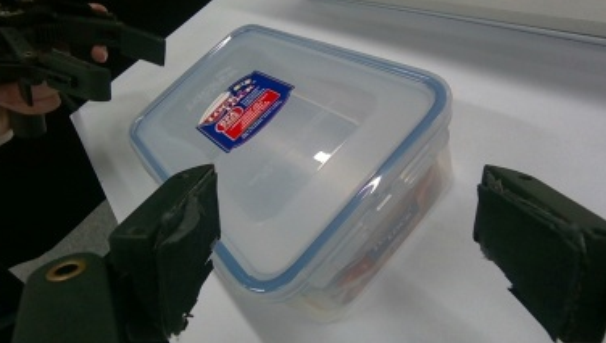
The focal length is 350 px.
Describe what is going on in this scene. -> Two dark, worn gripper jaws are on either side of a see-through food container with a blue seal, resting on a white surface. At the upper left, a person's hand is partly visible next to another black gripper-like device.
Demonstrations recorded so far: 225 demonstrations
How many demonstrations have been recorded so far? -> 225 demonstrations have been recorded so far.
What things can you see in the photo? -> Plastic container, white table, black grippers, a hand
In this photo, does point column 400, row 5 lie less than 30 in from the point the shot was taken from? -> yes
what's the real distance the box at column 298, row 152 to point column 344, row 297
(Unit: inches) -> ~3.4 in
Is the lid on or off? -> On
